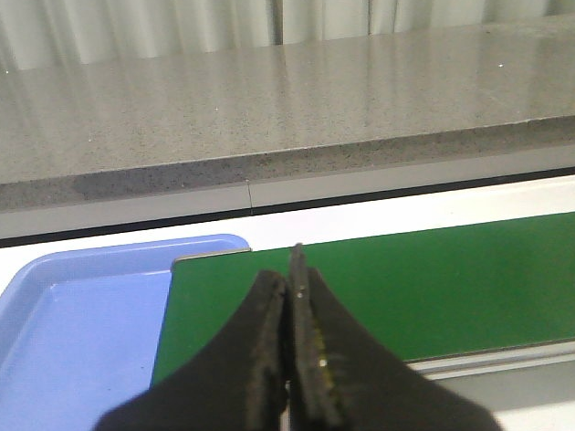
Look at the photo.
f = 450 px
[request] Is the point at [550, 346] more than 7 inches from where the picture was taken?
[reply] Yes
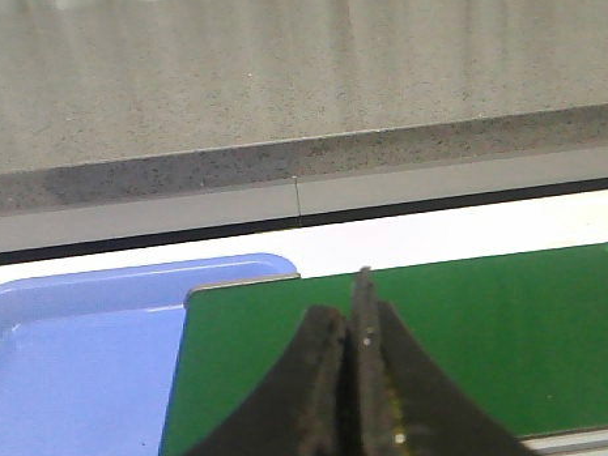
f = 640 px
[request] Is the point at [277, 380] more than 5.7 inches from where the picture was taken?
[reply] No
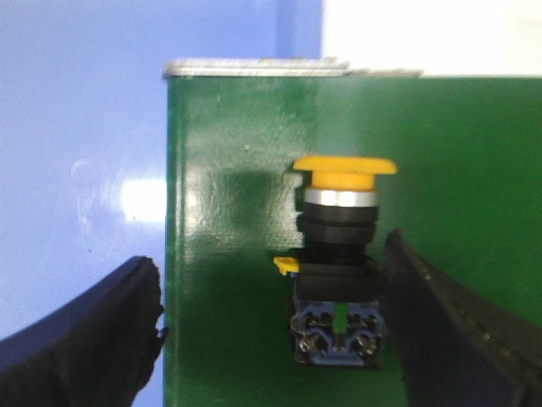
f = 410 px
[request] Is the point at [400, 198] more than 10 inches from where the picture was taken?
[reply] No
